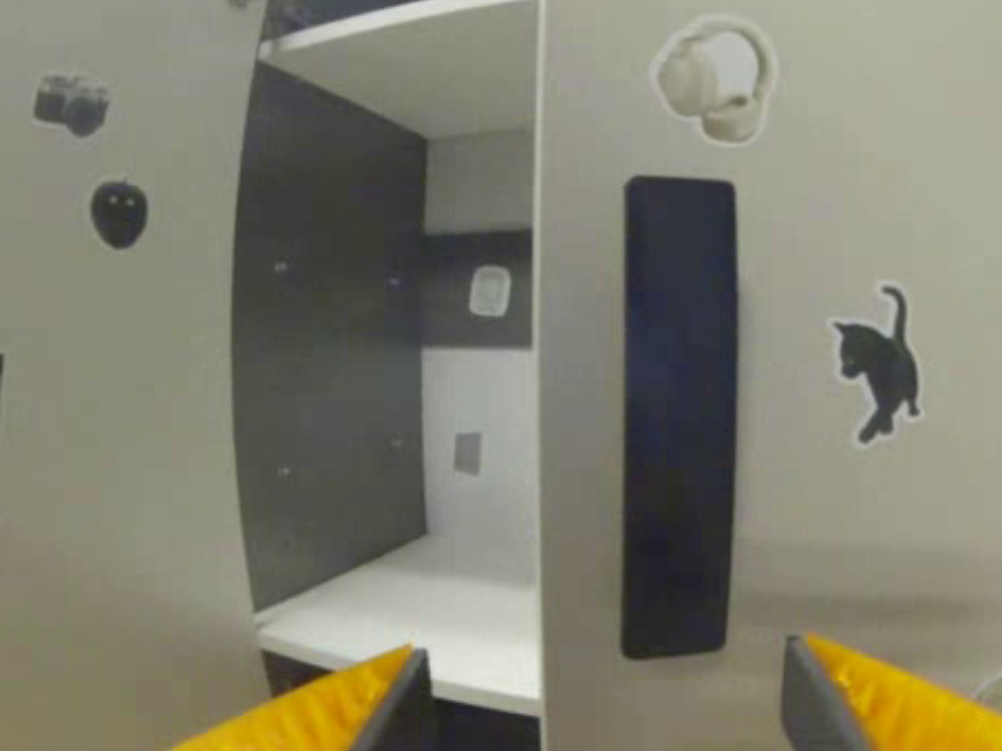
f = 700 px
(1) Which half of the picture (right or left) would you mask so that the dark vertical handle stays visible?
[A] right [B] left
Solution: [B]
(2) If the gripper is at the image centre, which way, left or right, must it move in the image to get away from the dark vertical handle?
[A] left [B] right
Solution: [A]
